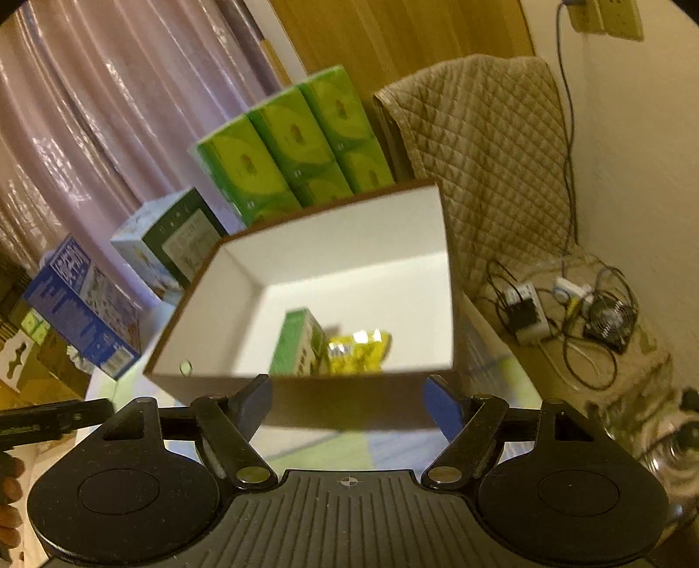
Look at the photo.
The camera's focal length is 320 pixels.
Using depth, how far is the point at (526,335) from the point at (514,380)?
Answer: 41.9 centimetres
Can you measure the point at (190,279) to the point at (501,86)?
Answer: 72.5 centimetres
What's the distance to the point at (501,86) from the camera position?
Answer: 52.1 centimetres
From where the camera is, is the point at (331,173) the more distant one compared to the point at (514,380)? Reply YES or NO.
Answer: YES
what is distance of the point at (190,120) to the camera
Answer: 119.3 centimetres
